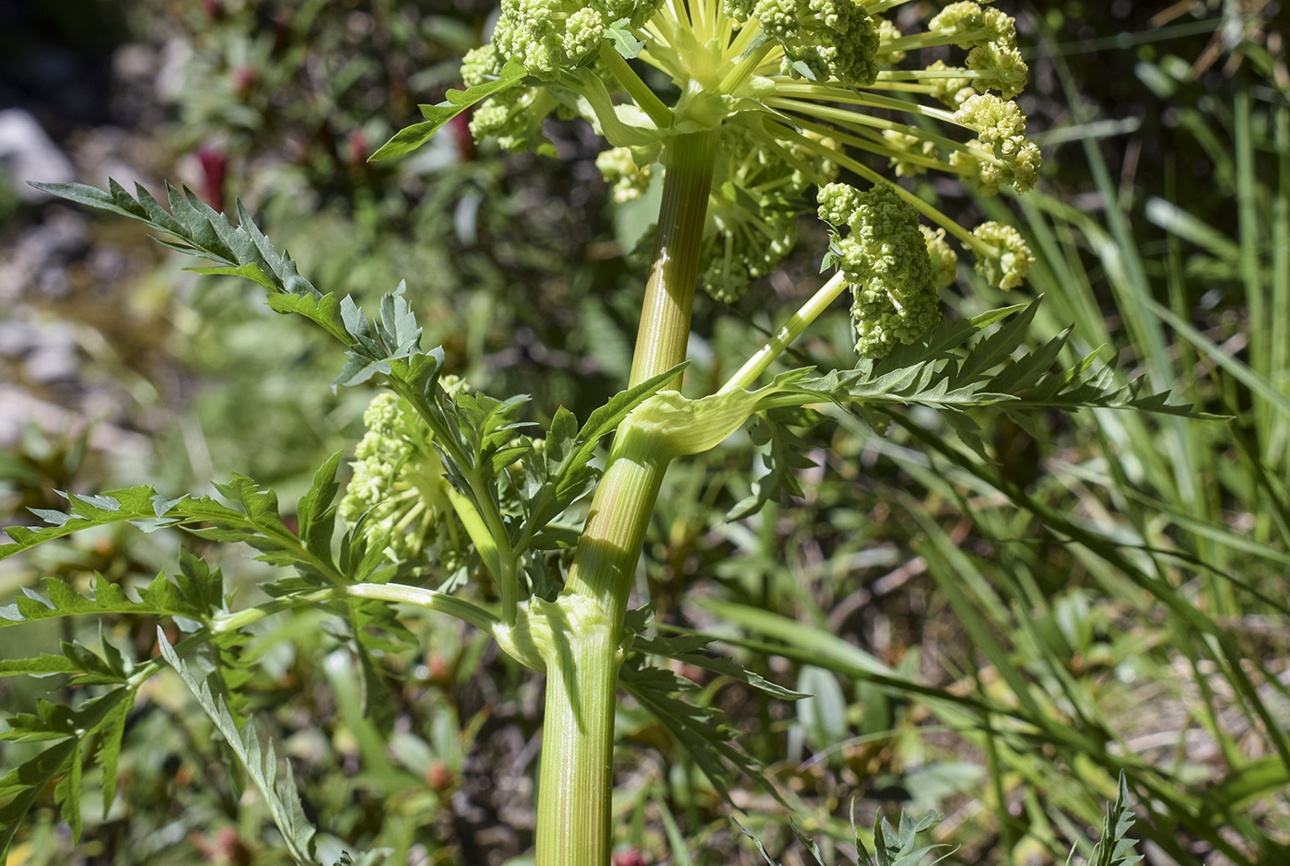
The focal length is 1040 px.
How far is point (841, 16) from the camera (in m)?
0.23
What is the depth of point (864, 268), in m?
0.25
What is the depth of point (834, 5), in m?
0.23
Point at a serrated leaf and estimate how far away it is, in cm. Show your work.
Location: (197, 231)
Endpoints: (32, 185), (319, 293)
Apparent span = sqrt((319 - 32)**2 + (293 - 185)**2) = 307 px
Physical span ~ 7.2 cm
Distance = focal length * physical span / apparent span = 1040 * 7.2 / 307 = 24.4 cm
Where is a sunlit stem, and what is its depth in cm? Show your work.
Location: (674, 257)
Endpoints: (653, 376), (697, 133)
Apparent span = sqrt((697 - 653)**2 + (376 - 133)**2) = 247 px
Physical span ~ 6.5 cm
Distance = focal length * physical span / apparent span = 1040 * 6.5 / 247 = 27.4 cm
